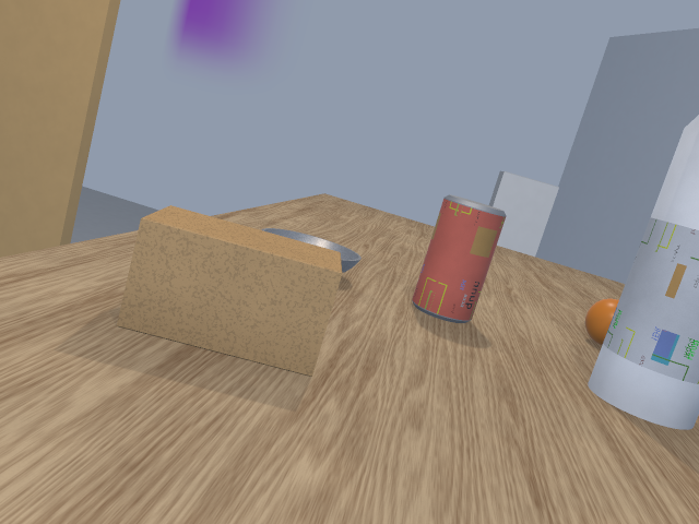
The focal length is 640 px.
What's the straight distance from the can near x=458, y=259 over to the box near x=230, y=289?
Options: 0.31 meters | 0.20 meters
Answer:
0.31 meters
How far is the box near x=230, y=289 from me, looking through this camera?
Options: 0.39 meters | 0.60 meters
Answer:
0.39 meters
Give the depth of the can near x=458, y=259 relative to the camera.
Options: 1.24 meters | 2.41 meters | 0.63 meters
Answer:
0.63 meters
Tell which is farther away: the spot at x=271, y=342 or the spot at x=1, y=128.
Options: the spot at x=1, y=128 | the spot at x=271, y=342
Answer:
the spot at x=1, y=128
